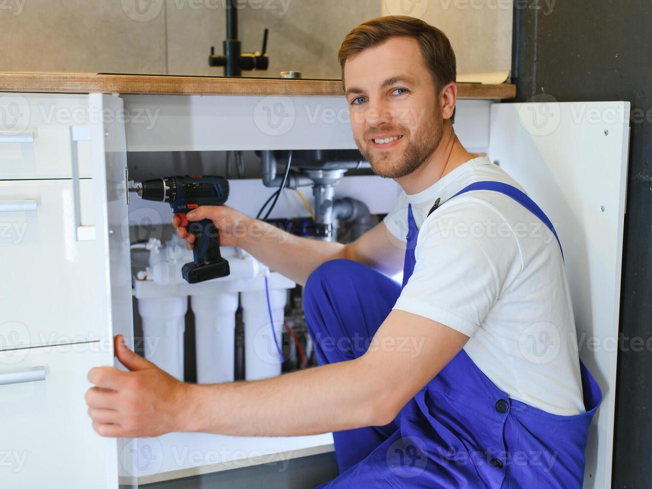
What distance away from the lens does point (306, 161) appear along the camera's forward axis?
158 centimetres

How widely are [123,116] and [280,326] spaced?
0.75 metres

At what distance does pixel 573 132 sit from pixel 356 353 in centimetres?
56

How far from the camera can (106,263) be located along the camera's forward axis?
834 mm

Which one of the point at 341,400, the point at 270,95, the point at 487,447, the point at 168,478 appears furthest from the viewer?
the point at 168,478

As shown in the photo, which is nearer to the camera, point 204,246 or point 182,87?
point 182,87

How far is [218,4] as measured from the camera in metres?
1.79

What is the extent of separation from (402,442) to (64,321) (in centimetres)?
59

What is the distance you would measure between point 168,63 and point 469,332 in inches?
50.6

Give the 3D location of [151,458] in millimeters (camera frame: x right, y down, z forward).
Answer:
(-366, 450, 1311)

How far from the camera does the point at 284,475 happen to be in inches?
54.2

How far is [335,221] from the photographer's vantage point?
1752 mm

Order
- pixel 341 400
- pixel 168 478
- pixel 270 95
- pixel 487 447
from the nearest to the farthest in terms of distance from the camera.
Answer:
1. pixel 341 400
2. pixel 487 447
3. pixel 270 95
4. pixel 168 478

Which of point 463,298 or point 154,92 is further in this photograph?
point 154,92

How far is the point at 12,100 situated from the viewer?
947 mm

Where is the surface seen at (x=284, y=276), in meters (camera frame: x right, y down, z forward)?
(-0.10, 0.07, 1.47)

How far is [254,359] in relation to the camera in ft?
5.25

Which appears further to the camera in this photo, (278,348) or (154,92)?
(278,348)

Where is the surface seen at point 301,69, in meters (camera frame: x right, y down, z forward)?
(-0.08, -0.54, 1.94)

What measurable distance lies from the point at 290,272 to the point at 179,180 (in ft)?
1.11

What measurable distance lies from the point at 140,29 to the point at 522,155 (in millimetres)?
1092

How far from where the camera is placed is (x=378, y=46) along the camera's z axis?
40.1 inches

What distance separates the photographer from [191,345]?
182 centimetres
